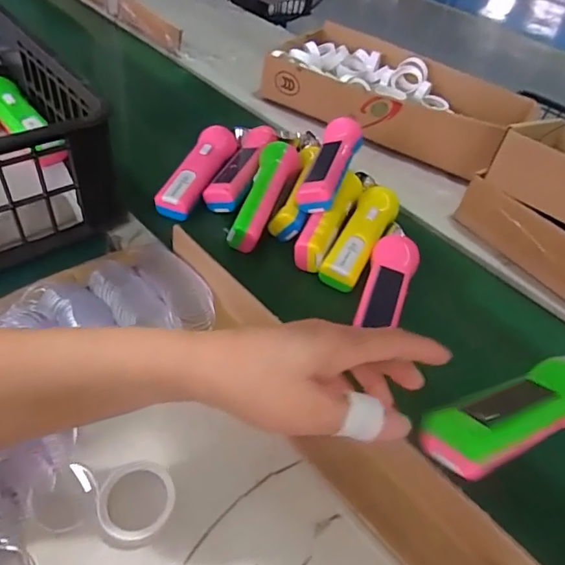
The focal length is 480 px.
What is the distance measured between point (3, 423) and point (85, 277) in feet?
0.794

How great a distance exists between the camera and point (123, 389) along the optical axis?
0.246 meters

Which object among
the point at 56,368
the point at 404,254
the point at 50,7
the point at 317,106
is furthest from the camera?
the point at 50,7

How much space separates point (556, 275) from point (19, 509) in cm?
57.3

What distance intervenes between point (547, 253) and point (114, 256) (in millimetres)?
489

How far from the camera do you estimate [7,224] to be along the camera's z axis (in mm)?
449

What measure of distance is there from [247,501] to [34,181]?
0.345m

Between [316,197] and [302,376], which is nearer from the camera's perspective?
[302,376]

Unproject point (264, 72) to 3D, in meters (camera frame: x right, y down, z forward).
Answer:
(-0.030, -0.348, 0.788)

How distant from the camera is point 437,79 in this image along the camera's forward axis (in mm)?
816

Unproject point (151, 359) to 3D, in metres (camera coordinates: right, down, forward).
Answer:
(-0.065, 0.038, 0.238)

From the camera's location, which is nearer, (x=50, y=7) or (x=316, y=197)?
(x=316, y=197)

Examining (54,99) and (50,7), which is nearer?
(54,99)

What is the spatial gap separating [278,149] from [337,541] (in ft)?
1.452

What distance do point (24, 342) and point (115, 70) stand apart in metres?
0.866

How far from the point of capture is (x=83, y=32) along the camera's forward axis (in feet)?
3.672

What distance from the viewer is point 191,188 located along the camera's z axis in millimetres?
579

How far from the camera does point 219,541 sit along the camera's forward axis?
0.336 metres

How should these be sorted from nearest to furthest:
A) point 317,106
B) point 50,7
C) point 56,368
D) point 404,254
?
point 56,368 → point 404,254 → point 317,106 → point 50,7

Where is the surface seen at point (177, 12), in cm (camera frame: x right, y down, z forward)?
(-26.1, -66.8, 117.6)

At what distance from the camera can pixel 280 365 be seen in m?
0.240

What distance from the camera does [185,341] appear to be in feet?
0.805

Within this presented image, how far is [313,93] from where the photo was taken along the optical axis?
76.4cm
